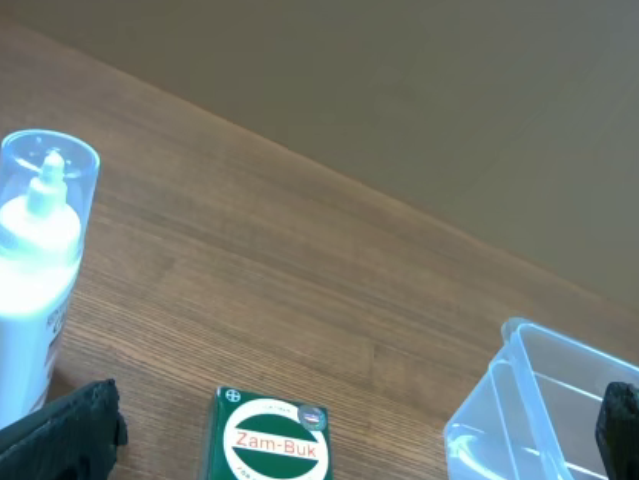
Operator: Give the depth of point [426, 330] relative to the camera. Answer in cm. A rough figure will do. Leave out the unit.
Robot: 43
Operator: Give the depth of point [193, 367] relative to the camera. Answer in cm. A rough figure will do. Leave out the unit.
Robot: 30
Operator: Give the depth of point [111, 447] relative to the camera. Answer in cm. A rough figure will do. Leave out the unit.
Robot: 10
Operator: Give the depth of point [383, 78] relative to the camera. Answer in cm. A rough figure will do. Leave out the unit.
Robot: 55
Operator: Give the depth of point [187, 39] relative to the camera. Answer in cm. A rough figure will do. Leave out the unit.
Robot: 56
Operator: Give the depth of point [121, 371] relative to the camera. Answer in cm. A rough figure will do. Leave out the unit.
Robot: 28
